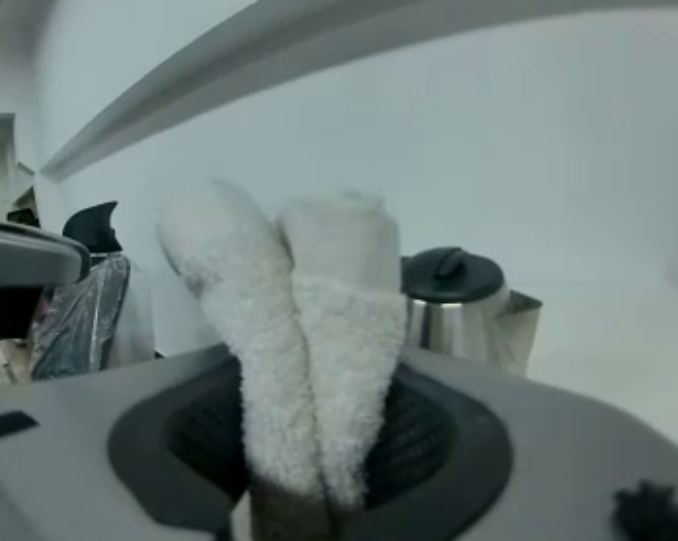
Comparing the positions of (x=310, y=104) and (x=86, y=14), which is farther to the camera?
(x=86, y=14)

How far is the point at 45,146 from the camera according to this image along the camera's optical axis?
1.63 m

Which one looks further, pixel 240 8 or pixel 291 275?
pixel 240 8

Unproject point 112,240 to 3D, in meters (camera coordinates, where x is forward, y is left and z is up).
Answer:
(0.806, 0.731, 0.060)

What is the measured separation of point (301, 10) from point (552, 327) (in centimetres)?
83.9

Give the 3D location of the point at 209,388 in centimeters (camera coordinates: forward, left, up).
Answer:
(7.4, 3.3, -3.2)

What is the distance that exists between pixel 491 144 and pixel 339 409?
1.971ft

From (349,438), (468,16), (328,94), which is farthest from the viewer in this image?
(328,94)

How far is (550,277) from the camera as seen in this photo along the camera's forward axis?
575 mm

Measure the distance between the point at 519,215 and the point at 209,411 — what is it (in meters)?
0.64

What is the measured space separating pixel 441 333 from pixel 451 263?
0.06m

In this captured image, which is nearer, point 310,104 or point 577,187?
point 577,187

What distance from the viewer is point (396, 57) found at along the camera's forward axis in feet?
1.69

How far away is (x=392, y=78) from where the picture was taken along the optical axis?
0.54m

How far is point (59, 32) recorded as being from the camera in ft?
3.43

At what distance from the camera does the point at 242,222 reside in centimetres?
9.2

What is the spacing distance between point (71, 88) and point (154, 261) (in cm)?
116.2

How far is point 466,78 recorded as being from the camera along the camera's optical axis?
47.8 centimetres

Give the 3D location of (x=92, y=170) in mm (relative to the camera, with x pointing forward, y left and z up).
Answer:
(1474, 1613, 563)

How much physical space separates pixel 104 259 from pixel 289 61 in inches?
32.65

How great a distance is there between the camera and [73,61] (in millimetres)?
1000

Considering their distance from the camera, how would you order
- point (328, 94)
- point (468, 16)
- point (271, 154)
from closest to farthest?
point (468, 16) → point (328, 94) → point (271, 154)

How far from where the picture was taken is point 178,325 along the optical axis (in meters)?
1.47
